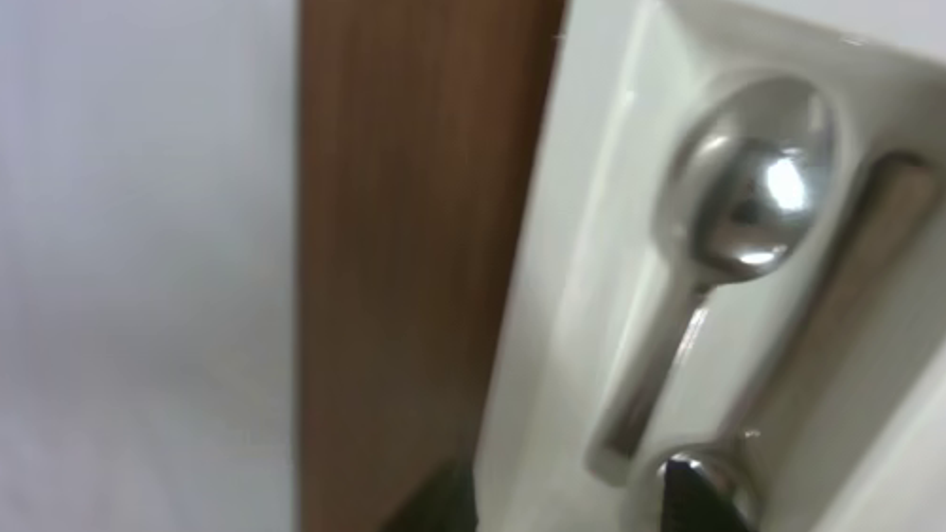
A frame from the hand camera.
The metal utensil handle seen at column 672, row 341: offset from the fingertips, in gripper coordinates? Right 42 millimetres, down 52 millimetres, forward 127 millimetres
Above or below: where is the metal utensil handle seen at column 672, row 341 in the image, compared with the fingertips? Above
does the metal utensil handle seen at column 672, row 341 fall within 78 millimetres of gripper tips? No
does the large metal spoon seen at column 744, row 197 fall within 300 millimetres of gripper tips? Yes
